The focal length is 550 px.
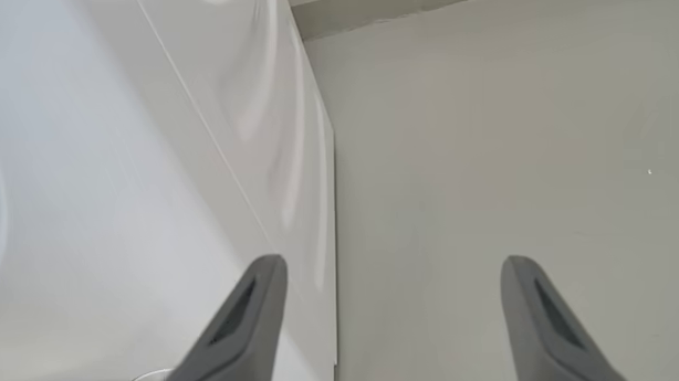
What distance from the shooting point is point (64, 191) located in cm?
31.3

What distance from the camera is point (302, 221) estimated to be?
0.529m

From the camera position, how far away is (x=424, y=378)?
51.4 cm

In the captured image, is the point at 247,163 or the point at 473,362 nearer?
the point at 247,163

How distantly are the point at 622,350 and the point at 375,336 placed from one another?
0.791 feet

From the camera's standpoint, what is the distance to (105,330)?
403mm

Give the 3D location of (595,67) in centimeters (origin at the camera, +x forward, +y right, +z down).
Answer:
(80.0, 38.3, -18.3)

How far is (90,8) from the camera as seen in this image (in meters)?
0.253

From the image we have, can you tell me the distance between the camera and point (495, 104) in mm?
805

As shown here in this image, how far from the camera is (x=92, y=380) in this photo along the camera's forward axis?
45.1cm

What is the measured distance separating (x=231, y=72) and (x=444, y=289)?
325mm

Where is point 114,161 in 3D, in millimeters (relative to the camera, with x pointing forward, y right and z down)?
(300, -120, -14)

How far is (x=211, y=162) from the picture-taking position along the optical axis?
1.134 feet

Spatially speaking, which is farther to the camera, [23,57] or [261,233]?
[261,233]

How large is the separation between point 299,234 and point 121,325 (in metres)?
0.173

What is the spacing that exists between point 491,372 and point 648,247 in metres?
0.219

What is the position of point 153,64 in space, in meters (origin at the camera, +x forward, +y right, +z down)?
(0.298, -0.097, -0.065)

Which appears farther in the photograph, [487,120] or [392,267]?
[487,120]

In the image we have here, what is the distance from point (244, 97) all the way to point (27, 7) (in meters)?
0.205

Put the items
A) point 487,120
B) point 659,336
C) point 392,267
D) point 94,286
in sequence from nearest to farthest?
point 94,286 < point 659,336 < point 392,267 < point 487,120

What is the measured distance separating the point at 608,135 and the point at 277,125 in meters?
0.441

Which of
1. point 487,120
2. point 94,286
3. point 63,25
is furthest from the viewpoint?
point 487,120

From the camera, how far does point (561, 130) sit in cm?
72.2
